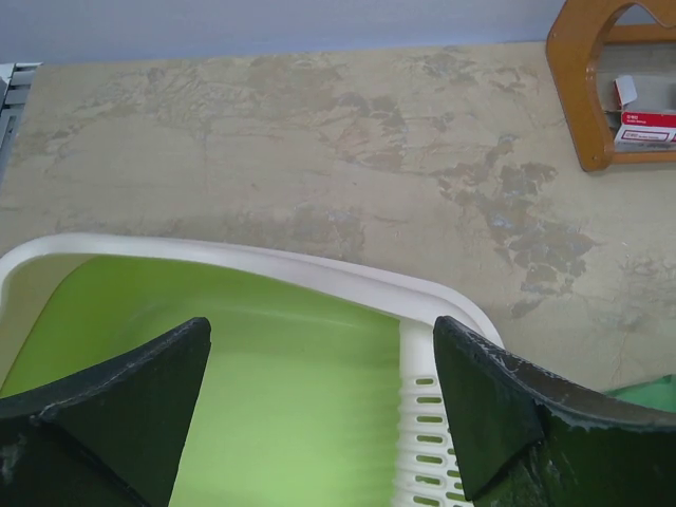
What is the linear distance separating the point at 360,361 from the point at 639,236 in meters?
0.304

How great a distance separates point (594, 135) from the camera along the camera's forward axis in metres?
0.407

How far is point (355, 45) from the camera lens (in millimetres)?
500

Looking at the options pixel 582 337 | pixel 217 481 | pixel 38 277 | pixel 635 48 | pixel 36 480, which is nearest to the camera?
pixel 36 480

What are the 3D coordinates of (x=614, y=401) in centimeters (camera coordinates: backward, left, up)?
(-7.6, -5.1, -2.7)

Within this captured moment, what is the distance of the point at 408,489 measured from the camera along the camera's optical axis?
0.258 m

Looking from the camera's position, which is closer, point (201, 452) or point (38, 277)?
point (38, 277)

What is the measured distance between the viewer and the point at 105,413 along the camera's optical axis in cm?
8.2

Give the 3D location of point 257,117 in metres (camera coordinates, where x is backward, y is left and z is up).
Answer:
(-0.468, 0.098, 0.159)

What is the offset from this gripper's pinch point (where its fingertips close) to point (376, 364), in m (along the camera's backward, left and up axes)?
(-0.216, -0.038, -0.071)

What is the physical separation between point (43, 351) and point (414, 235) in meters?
0.327

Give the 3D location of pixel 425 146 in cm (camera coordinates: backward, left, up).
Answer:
(-44.8, -8.9, 12.1)

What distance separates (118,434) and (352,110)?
1.433ft

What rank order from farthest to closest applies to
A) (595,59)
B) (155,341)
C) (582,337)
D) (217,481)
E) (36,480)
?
(595,59), (582,337), (217,481), (155,341), (36,480)

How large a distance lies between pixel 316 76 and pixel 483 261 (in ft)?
0.951

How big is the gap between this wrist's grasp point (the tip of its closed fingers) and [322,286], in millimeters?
125

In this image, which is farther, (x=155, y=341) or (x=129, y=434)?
(x=155, y=341)

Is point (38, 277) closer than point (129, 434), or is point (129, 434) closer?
point (129, 434)

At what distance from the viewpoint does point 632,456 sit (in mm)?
51

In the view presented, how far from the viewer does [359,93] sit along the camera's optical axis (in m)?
0.476

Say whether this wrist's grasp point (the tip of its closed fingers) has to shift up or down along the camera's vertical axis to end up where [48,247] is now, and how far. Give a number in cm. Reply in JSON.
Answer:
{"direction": "up", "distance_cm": 3.1}

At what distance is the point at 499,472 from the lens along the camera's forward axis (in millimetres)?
91

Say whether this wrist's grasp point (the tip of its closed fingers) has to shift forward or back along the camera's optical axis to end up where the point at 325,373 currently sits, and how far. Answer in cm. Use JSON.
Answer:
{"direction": "forward", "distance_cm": 21.5}

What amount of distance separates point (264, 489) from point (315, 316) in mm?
148

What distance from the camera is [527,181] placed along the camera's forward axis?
429 mm

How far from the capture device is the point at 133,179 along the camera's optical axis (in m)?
0.445

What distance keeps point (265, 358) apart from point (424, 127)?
0.298 m
